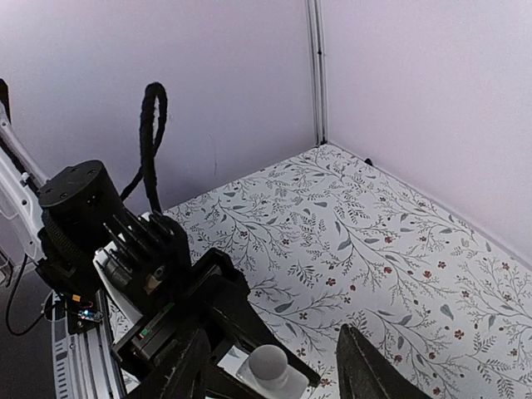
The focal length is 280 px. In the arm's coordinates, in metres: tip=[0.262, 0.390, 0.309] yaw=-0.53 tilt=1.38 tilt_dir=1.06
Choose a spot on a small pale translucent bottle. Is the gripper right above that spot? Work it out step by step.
Small pale translucent bottle: at (267, 371)
Where the gripper would land: (281, 374)
Gap right in the picture: about -0.008 m
Gap up in the picture: about 0.001 m
Picture right, in the arm's axes = (cos(yaw), sin(yaw)) = (cos(-0.53), sin(-0.53)) = (0.863, -0.506)
Picture up, in the arm's axes = (-sin(yaw), cos(yaw)) = (0.506, 0.863)
Move = gap right * picture right + gap up * picture up = -0.008 * (0.863, -0.506) + 0.001 * (0.506, 0.863) = (-0.006, 0.005) m
Target = tip + move = (0.262, 0.390) + (-0.006, 0.005) = (0.256, 0.395) m
Length of the move = sqrt((-0.006)^2 + 0.005^2) = 0.008 m
Lined up (within 0.02 m)? 0.008 < 0.02, so yes
